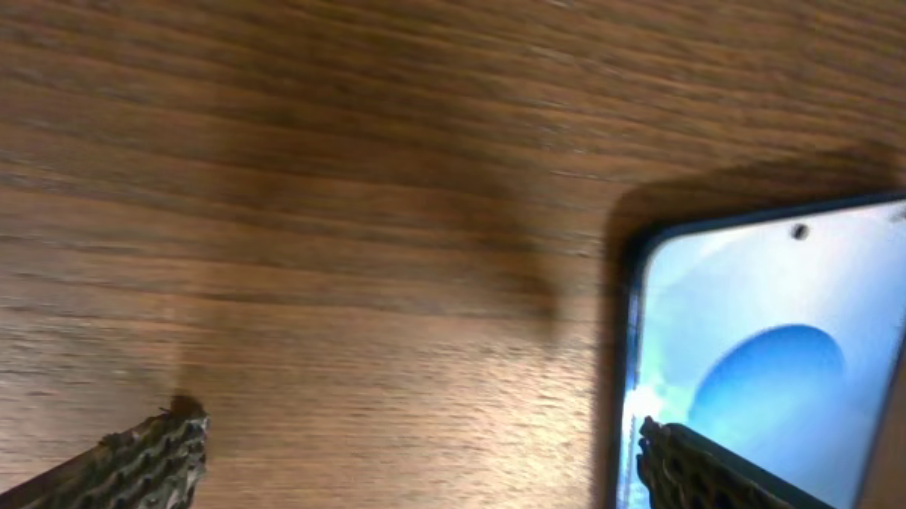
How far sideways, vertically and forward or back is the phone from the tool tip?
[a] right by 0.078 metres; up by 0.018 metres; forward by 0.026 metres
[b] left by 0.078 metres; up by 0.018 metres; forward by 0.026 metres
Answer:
a
